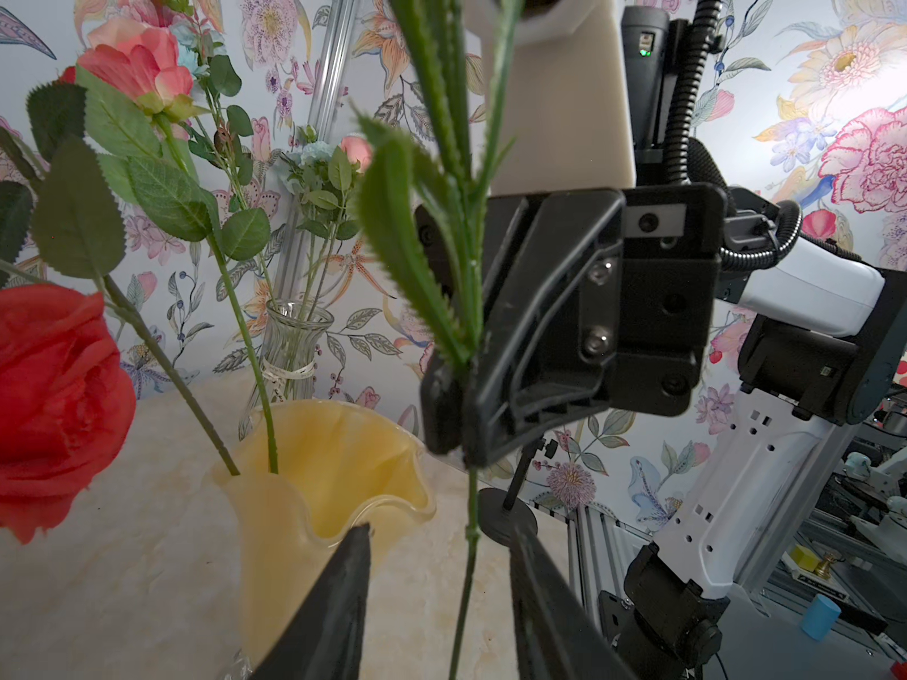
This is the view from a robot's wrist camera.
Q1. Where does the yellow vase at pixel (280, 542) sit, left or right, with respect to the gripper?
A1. left

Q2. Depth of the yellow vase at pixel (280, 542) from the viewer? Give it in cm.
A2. 22.1

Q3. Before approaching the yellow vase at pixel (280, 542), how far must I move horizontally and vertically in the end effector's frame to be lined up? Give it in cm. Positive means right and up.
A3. -9.4, -11.4

